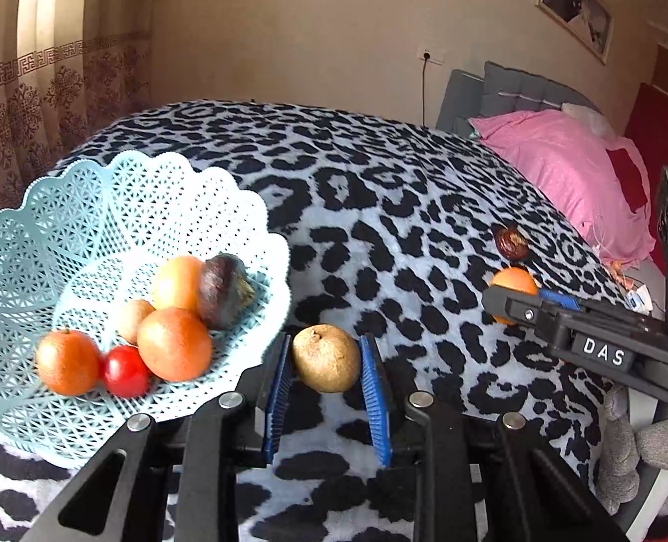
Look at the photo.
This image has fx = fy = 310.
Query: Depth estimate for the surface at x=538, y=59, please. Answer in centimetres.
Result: 140.9 cm
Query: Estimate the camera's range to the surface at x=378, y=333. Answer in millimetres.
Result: 204 mm
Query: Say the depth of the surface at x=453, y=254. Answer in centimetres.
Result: 28.6 cm
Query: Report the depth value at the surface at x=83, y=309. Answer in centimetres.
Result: 15.3 cm
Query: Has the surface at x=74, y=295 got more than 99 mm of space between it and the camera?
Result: yes
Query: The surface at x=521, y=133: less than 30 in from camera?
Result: no
